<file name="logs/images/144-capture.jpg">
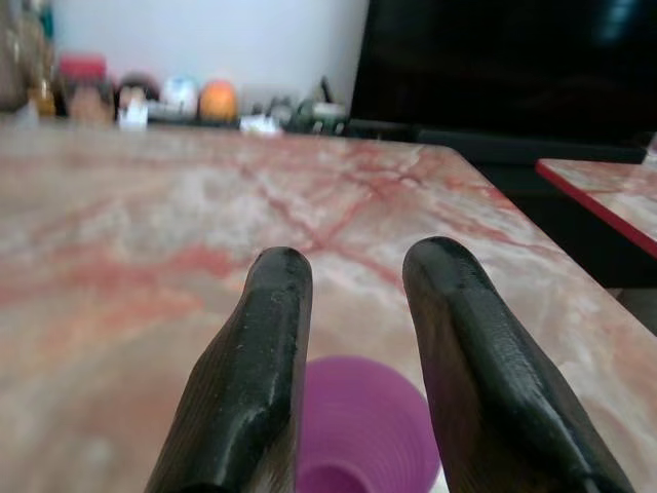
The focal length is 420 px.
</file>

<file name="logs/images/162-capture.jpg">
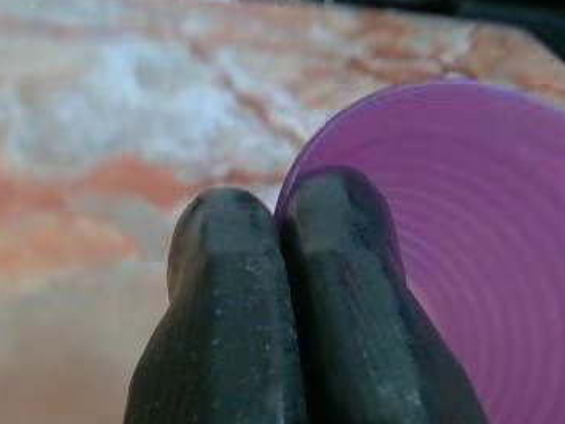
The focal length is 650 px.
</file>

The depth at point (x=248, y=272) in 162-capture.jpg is 7.2 centimetres.
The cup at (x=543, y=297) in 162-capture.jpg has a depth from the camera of 14.0 centimetres.
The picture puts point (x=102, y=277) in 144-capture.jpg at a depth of 34.3 centimetres.
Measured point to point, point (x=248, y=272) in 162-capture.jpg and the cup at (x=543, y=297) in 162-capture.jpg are 9.0 centimetres apart.
